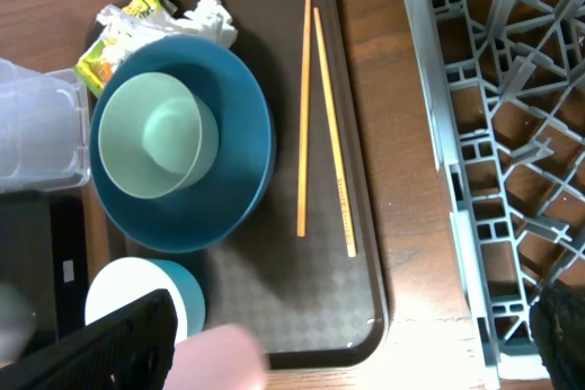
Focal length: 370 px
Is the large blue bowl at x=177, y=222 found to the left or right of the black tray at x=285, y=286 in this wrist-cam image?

left

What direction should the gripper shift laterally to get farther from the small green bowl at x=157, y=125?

right

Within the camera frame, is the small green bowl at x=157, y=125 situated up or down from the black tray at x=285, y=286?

up

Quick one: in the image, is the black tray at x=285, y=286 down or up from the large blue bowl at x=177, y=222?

down

